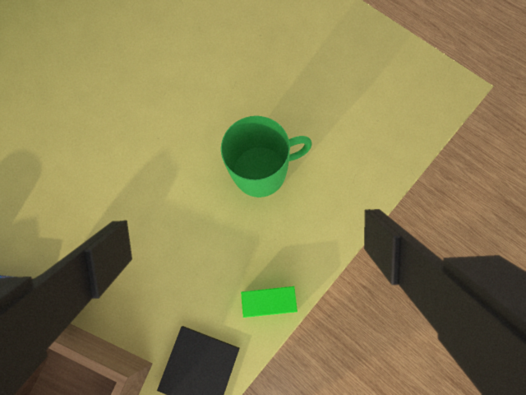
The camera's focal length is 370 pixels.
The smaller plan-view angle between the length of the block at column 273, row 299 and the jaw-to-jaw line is 3°.
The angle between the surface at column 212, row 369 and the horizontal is 0°.
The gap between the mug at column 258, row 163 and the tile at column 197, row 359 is 19.7 centimeters.
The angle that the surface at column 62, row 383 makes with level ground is 0°.
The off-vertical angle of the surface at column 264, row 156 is 90°.
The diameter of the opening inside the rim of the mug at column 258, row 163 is 8.3 centimeters.
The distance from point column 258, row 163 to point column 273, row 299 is 19.7 centimeters.
